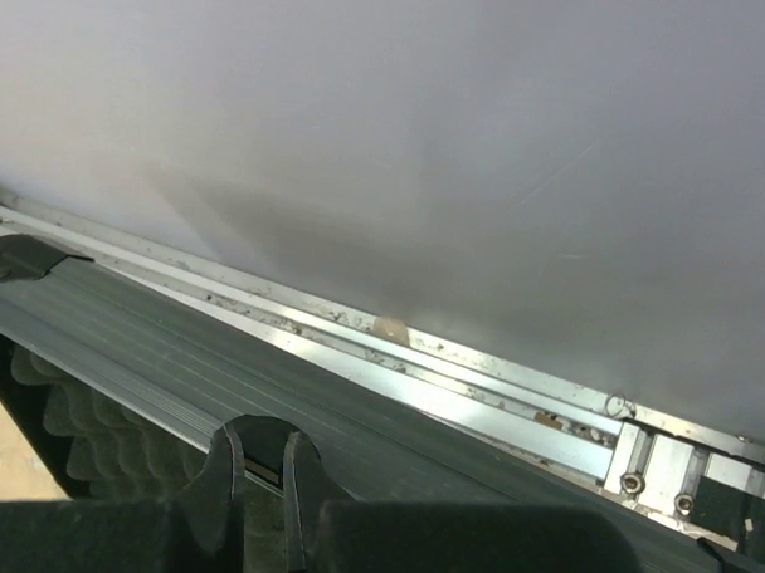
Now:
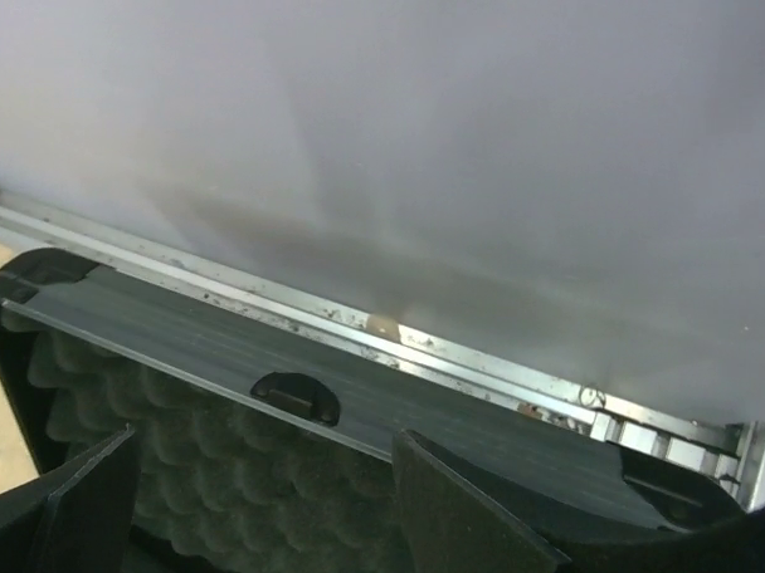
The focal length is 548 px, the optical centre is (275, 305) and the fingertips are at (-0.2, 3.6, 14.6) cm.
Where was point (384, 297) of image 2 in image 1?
[393, 298]
